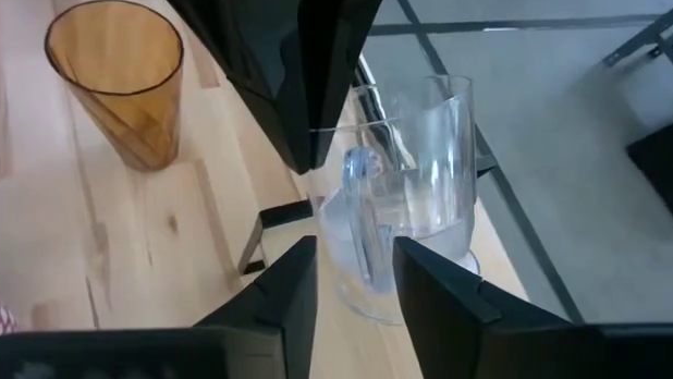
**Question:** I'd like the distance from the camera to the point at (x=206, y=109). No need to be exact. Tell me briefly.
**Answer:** Roughly 0.4m from the viewpoint.

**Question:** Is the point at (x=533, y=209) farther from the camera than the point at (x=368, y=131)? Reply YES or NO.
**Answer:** YES.

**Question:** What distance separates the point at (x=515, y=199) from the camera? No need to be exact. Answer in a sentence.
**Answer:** The point at (x=515, y=199) sits about 1.7m away.

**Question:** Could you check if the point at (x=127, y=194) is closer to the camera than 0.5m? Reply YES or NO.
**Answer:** YES.

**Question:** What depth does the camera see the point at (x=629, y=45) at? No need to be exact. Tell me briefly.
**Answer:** About 2.5m from the camera.

